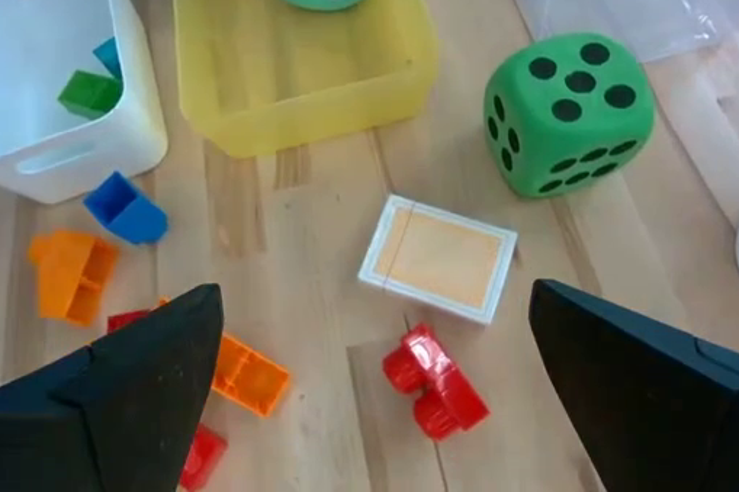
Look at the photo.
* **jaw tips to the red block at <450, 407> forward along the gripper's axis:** 5 inches
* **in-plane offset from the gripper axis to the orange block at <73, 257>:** Left 8 inches; down 3 inches
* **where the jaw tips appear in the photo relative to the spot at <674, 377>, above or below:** Above
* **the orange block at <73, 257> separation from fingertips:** 12 inches
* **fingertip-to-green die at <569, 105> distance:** 9 inches
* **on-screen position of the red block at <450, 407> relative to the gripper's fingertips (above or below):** Below
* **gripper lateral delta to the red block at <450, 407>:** Right 2 inches
